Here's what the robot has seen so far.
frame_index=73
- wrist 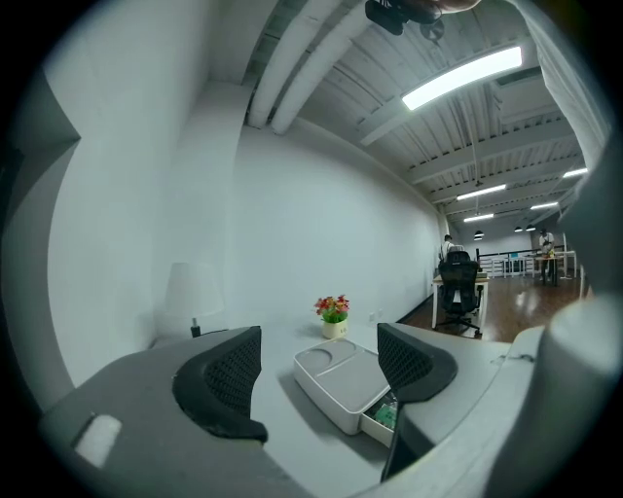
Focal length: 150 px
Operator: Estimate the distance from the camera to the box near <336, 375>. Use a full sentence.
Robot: The camera is separated from the box near <336, 375> by 29.3 cm.
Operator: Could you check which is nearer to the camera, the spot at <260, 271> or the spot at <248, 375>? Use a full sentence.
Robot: Of the spot at <248, 375> and the spot at <260, 271>, the one nearer the lens is the spot at <248, 375>.
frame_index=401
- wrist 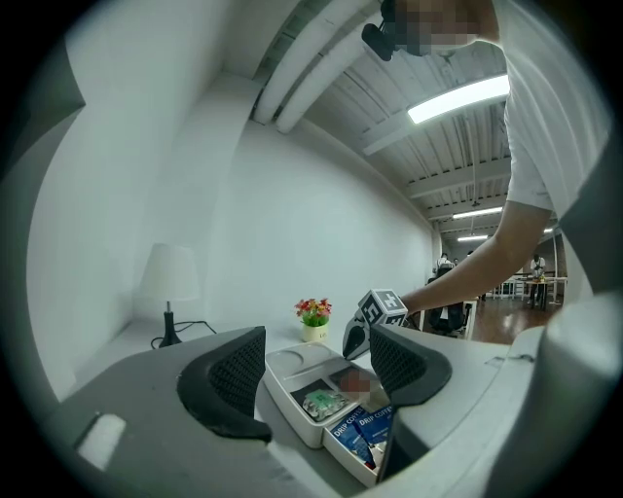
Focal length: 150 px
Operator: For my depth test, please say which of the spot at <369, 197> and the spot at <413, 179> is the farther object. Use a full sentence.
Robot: In terms of distance to the camera, between the spot at <369, 197> and the spot at <413, 179> the larger belongs to the spot at <413, 179>.
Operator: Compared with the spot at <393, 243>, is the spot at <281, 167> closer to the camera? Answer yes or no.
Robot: yes
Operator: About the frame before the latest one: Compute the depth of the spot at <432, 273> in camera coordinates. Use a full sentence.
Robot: The spot at <432, 273> lies at roughly 306.3 cm from the camera.
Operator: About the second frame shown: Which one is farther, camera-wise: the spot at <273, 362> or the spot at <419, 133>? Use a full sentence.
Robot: Looking at the spot at <273, 362> and the spot at <419, 133>, the one further back is the spot at <419, 133>.
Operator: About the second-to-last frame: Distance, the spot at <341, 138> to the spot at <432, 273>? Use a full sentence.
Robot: The spot at <341, 138> and the spot at <432, 273> sit about 362.4 cm from each other.
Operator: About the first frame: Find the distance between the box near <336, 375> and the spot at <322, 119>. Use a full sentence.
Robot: The estimated distance from the spot at <322, 119> to the box near <336, 375> is 214.4 cm.
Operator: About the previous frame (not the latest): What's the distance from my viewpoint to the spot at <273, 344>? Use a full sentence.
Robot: The distance between the lens and the spot at <273, 344> is 57.6 cm.
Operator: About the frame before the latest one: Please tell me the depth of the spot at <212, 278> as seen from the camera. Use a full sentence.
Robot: The spot at <212, 278> lies at roughly 46.5 cm from the camera.
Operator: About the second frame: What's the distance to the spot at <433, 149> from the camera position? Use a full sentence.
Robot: The distance from the camera to the spot at <433, 149> is 167.5 cm.
